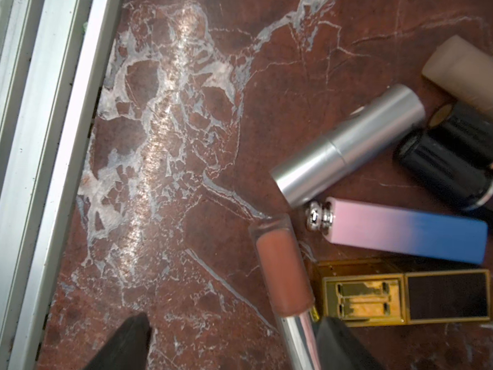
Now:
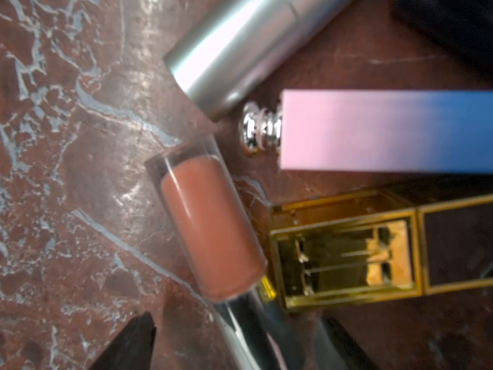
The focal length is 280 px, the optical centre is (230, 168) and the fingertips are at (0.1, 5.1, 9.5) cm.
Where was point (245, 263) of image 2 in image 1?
[303, 295]
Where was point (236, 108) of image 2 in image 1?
[306, 204]
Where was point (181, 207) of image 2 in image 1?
[267, 256]
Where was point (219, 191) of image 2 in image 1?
[291, 250]
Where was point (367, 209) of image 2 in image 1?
[376, 271]
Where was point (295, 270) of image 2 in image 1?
[335, 302]
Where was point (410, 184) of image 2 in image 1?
[401, 258]
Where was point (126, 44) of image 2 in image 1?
[238, 154]
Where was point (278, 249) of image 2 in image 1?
[326, 288]
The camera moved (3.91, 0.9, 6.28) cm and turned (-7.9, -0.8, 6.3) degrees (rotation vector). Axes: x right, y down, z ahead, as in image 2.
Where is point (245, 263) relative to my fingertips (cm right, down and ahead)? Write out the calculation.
Match in image 1: (303, 295)
Lens distortion: small
With the camera's turn undone = (303, 295) rotated by (7.9, 0.8, -6.3) degrees = (314, 243)
Disparity in x = 314 - 245 = 69 px
Pixels from centre = 314 - 230 = 84 px
Depth = (focal length * move right - pixels from centre * move ahead) / disparity = (280 * 3.91 - 84 * 6.28) / 69 = (1094.8 - 527.52) / 69 = 567.28 / 69 = 8.2 cm
Right of the camera ≈ 0.4 cm
Down from the camera ≈ 2.6 cm
Offset = (right, down, depth) - fingertips = (0.4, 2.6, 8.2) - (0.1, 5.1, 9.5) = (0.3, -2.5, -1.3) cm
Between the fingers? no
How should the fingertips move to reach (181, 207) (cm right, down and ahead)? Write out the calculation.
Match in image 1: (267, 256)
Lens distortion: small
With the camera's turn undone = (267, 256) rotated by (7.9, 0.8, -6.3) degrees = (277, 211)
Disparity in x = 277 - 181 = 96 px
Pixels from centre = 277 - 230 = 47 px
Depth = (focal length * move right - pixels from centre * move ahead) / disparity = (280 * 3.91 - 47 * 6.28) / 96 = (1094.8 - 295.16) / 96 = 799.64 / 96 = 8.3 cm
Right of the camera = (x - centre x) * depth / focal length = (181 - 230) * 8.3 / 280 = -1.5 cm
Down from the camera = (y - centre y) * depth / focal length = (207 - 168) * 8.3 / 280 = 1.2 cm
Offset = (right, down, depth) - fingertips = (-1.5, 1.2, 8.3) - (0.1, 5.1, 9.5) = (-1.6, -3.9, -1.2) cm
Between the fingers? no
